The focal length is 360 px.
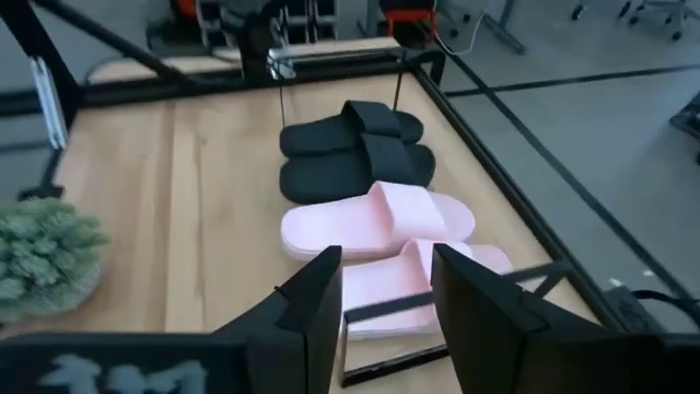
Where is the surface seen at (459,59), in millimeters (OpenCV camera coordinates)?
(794, -1016, 2581)

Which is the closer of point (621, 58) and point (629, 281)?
point (629, 281)

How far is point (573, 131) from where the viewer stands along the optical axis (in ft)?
6.775

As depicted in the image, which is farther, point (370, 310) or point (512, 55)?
point (512, 55)

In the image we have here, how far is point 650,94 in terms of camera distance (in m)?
2.385

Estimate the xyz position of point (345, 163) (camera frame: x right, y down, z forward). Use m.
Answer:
(-0.010, -0.051, 0.521)

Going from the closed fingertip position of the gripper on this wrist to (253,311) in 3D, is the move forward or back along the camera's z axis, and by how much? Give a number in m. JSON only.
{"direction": "back", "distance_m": 0.045}

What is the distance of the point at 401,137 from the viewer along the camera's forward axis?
0.565 metres

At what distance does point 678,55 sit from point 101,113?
3817 mm

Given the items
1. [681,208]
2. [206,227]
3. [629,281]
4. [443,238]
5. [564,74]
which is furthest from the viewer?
[564,74]

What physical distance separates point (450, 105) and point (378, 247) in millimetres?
430

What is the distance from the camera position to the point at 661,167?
1.882m

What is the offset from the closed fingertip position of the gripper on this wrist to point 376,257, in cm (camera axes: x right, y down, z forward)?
(2.0, 5.5, 32.7)

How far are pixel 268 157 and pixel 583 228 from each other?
60.83 inches

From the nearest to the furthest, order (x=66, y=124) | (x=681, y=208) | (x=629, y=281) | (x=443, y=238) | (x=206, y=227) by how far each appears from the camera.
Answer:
1. (x=443, y=238)
2. (x=206, y=227)
3. (x=66, y=124)
4. (x=629, y=281)
5. (x=681, y=208)

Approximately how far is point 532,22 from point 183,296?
11.858 feet

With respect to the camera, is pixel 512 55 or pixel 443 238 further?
pixel 512 55

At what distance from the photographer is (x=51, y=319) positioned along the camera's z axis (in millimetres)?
425

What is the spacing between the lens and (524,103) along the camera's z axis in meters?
2.238

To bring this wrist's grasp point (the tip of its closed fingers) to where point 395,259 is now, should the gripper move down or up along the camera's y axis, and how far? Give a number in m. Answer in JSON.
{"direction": "down", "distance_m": 0.053}

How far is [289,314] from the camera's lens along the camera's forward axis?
6.3 centimetres

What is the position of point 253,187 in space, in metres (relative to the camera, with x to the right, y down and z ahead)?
(-0.162, -0.017, 0.581)

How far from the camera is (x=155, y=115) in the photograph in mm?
696

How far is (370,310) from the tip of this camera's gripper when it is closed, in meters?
0.270

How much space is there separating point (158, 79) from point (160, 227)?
1.272 ft

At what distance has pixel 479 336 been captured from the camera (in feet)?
0.241

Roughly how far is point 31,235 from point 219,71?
0.523 meters
